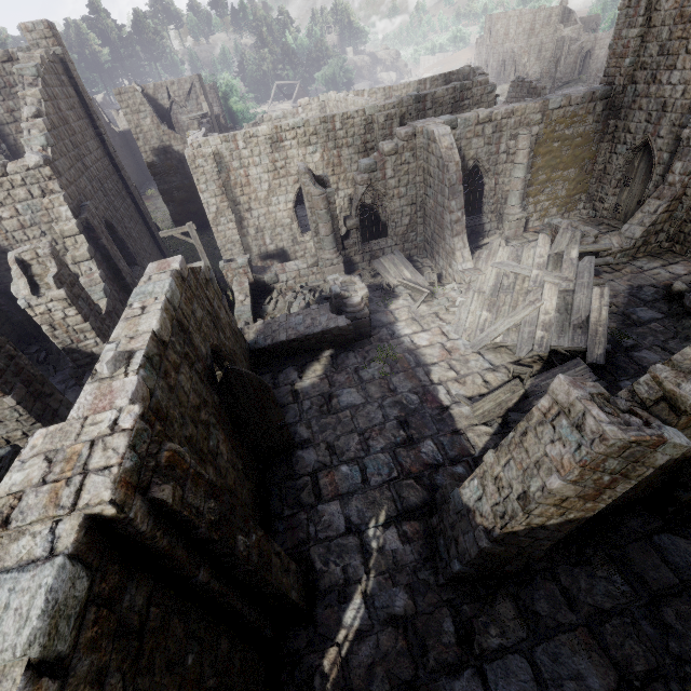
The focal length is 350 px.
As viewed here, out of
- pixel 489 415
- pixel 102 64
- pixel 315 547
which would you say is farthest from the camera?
pixel 102 64

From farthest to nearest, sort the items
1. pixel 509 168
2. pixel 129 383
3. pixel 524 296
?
pixel 509 168 > pixel 524 296 > pixel 129 383

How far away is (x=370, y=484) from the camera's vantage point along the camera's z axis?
9.26 metres

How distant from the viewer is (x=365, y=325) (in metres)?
13.7

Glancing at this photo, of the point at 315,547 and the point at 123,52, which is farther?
the point at 123,52

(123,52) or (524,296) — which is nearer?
(524,296)

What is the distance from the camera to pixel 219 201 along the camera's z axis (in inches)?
712

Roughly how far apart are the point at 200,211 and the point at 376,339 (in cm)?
2500

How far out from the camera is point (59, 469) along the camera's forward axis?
3.52m

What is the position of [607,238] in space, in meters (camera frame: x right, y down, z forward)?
(11.86, -4.87, 15.65)

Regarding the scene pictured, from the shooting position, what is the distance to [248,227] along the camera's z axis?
768 inches

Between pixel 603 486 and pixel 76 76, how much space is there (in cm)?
2868

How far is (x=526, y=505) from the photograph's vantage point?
578 cm

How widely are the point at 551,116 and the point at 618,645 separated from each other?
19517 millimetres

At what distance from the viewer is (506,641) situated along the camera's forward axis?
6.51 meters

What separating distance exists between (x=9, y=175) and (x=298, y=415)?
47.5 ft

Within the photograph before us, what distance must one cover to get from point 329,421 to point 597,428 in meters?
7.49

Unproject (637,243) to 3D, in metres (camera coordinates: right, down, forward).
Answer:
(13.11, -4.58, 15.51)

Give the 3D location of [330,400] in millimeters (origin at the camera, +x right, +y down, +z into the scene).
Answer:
(-498, 1863, 11805)

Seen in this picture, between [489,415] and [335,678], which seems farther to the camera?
[489,415]

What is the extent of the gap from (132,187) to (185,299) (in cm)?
2084

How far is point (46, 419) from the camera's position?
859 cm

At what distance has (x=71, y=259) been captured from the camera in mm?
14211
